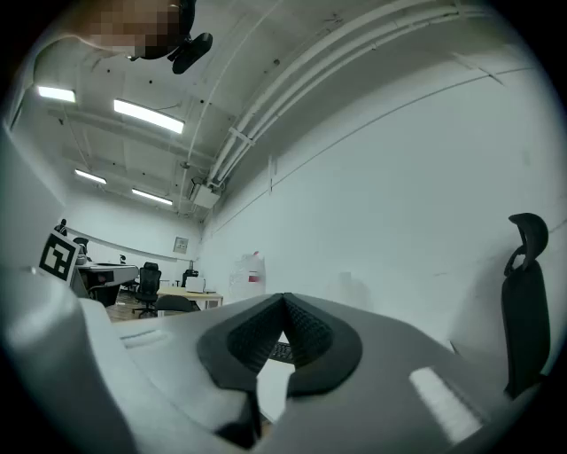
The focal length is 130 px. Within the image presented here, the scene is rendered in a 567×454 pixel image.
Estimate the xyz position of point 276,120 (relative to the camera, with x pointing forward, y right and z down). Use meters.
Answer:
(2.061, -0.120, -1.892)

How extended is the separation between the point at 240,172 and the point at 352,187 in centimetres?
256.8

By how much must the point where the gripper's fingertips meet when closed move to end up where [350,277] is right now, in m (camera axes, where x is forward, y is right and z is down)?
(0.501, 0.342, 0.213)

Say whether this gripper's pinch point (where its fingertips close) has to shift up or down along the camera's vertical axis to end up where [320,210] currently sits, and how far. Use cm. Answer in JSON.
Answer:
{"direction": "up", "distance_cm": 16.1}

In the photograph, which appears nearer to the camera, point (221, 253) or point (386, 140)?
point (386, 140)

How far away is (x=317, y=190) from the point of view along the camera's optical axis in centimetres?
105.7

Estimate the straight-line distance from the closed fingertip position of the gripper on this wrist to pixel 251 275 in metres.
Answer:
1.206

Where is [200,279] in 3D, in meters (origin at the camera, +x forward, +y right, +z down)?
(2.053, -1.459, 0.966)

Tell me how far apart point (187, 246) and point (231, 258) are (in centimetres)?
373.1

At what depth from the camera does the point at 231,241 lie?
7.171 ft

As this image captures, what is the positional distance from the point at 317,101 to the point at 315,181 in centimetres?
133.2

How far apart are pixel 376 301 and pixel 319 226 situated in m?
0.592

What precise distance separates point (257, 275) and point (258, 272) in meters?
0.028

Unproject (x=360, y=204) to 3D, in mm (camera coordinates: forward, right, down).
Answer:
(762, 475, -128)

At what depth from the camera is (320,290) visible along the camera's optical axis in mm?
813

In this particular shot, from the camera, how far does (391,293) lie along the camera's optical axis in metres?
0.510

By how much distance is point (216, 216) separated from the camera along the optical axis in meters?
3.497

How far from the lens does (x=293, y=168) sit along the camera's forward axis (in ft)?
4.503

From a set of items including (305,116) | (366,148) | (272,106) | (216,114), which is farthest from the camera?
(216,114)

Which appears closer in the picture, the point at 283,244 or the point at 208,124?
the point at 283,244

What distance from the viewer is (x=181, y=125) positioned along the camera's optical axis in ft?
4.283

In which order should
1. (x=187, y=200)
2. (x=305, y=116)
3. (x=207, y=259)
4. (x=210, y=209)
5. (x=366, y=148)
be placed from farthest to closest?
1. (x=210, y=209)
2. (x=187, y=200)
3. (x=207, y=259)
4. (x=305, y=116)
5. (x=366, y=148)

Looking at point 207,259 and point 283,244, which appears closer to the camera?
point 283,244

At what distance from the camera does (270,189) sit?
5.295 feet

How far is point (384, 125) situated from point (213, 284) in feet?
11.362

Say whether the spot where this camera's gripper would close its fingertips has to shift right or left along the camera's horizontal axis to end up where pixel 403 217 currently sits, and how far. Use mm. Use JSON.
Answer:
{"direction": "right", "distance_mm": 625}

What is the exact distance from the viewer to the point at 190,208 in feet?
13.760
